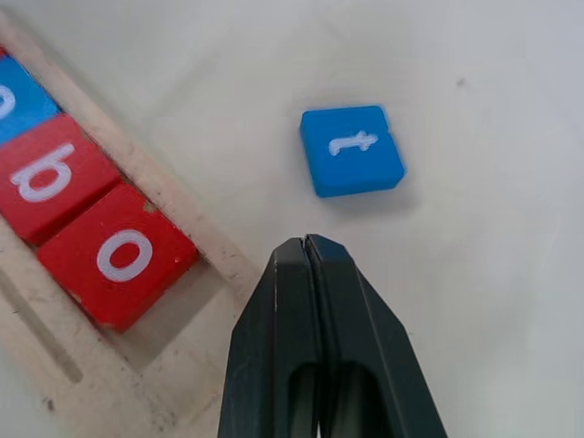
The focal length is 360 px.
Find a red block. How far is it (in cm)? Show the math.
Pixel: (119, 255)
Edges: (75, 297), (160, 212)
Size in pixels = sqrt((160 - 75)^2 + (297 - 212)^2) = 120 px
Actual size: about 3.4 cm
Depth = focal length * actual size / size in pixels = 360 * 3.4 / 120 = 10.2 cm
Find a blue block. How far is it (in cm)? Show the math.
Pixel: (349, 145)
Edges: (306, 155), (394, 143)
Size in pixels = sqrt((394 - 306)^2 + (155 - 143)^2) = 89 px
Actual size: about 3.4 cm
Depth = focal length * actual size / size in pixels = 360 * 3.4 / 89 = 13.8 cm
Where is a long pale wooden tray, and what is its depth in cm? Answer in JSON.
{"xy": [149, 380], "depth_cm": 10.0}
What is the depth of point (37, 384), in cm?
9.6
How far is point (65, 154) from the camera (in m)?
0.12
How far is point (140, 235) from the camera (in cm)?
10.9
